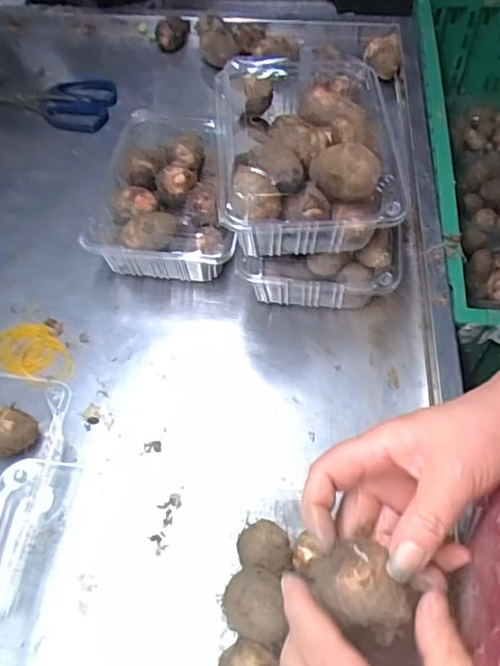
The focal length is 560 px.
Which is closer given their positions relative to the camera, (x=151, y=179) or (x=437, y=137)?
(x=151, y=179)

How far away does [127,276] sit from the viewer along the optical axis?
1.666 feet

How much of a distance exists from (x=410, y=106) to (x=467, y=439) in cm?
42.8

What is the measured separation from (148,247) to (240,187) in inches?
4.69

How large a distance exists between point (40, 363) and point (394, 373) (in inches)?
11.52

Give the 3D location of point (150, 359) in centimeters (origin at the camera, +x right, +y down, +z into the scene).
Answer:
(-8.4, 2.2, 46.7)

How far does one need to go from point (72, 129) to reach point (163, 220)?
0.231 metres

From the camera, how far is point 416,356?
46.4cm

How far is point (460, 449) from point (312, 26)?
579mm

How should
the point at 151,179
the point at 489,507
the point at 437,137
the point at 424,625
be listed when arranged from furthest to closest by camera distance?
the point at 437,137 → the point at 151,179 → the point at 489,507 → the point at 424,625

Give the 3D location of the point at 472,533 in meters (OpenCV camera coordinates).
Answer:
(0.118, 0.107, 0.293)

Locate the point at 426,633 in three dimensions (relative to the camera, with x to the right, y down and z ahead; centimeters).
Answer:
(7.7, 13.1, 23.9)

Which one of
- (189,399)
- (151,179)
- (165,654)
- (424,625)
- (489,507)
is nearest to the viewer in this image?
(424,625)

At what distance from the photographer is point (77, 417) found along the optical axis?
43.9 centimetres

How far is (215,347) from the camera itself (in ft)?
1.551

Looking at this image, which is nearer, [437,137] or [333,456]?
[333,456]

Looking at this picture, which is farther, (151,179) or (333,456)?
(151,179)

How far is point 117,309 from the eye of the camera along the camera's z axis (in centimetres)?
49.4

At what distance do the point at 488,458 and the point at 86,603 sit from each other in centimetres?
27.3

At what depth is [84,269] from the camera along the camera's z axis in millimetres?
515

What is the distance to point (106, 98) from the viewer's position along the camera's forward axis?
630 mm

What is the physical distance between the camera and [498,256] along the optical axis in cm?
73.5

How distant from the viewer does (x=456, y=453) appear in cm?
26.5
